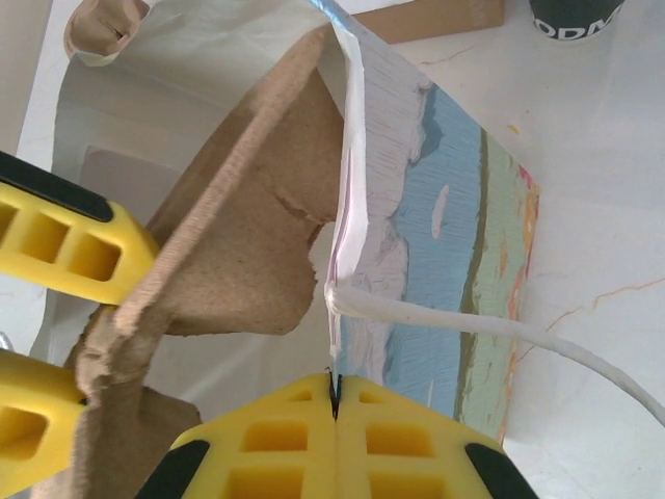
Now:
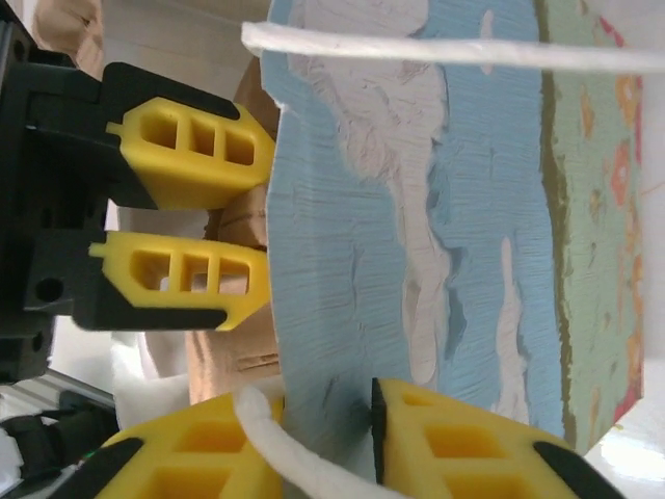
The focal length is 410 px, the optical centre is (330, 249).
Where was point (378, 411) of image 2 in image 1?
on the gripper
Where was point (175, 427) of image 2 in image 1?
on the gripper
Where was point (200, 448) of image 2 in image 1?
on the gripper
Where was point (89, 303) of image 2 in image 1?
moved
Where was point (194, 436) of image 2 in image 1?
on the gripper
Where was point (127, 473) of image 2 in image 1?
on the gripper
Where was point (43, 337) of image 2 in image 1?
moved
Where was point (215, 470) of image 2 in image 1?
on the gripper
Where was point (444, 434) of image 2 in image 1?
on the gripper
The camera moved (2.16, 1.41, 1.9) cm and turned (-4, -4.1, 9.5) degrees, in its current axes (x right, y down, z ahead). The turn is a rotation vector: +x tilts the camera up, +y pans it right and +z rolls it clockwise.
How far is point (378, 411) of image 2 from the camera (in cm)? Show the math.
Same point in image 1: it moves with the camera, so can't triangulate
Depth by eye ≈ 8.1 cm
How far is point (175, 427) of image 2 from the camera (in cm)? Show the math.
Same point in image 1: it moves with the camera, so can't triangulate
Depth by eye ≈ 6.8 cm
